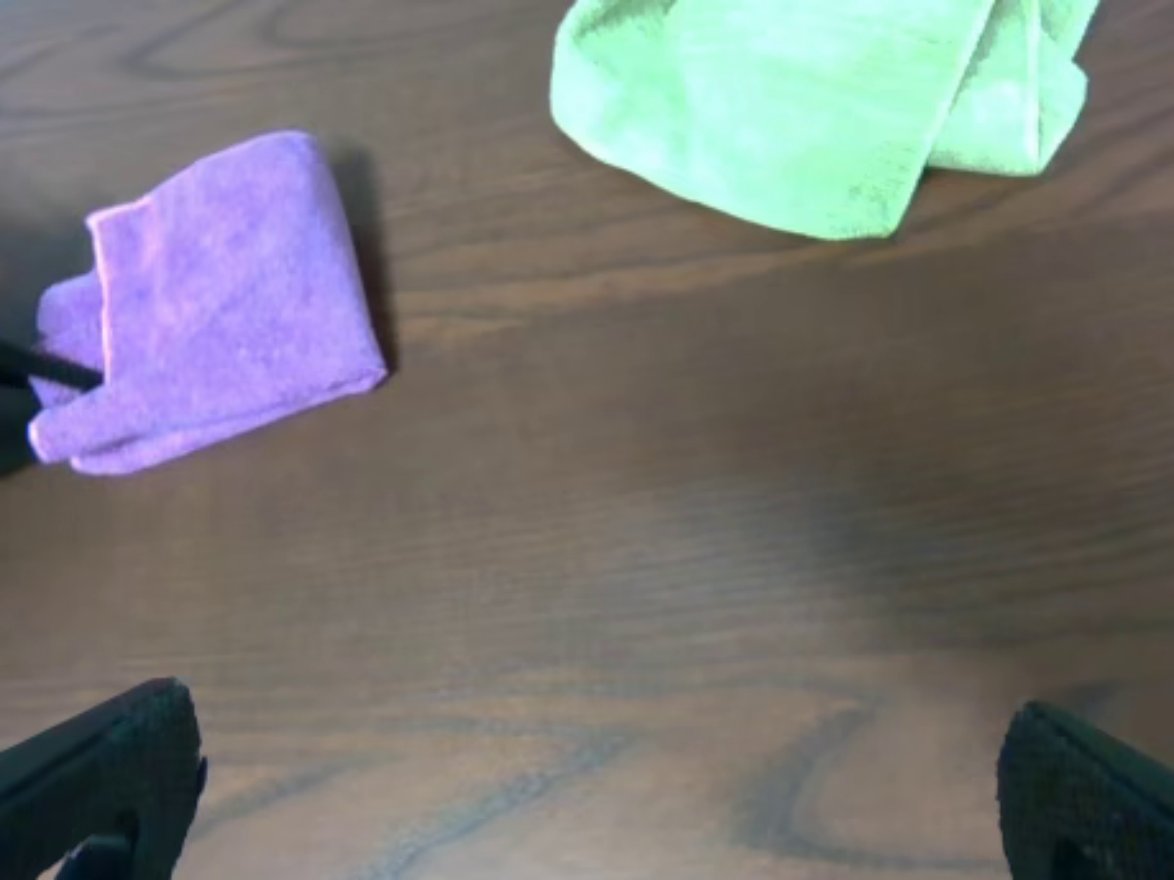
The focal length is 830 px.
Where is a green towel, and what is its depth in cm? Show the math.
Location: (783, 106)
Opposite edges: (556, 118), (1075, 118)
Size in pixels = 1075 − 556 = 519 px
True size ≈ 22.5 cm
Distance = focal length × true size ÷ size in pixels = 830 × 22.5 ÷ 519 = 36.0 cm
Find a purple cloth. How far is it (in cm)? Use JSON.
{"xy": [213, 315], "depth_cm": 36.7}
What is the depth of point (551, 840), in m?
0.283
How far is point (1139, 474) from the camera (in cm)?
29.3
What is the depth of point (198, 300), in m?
0.371
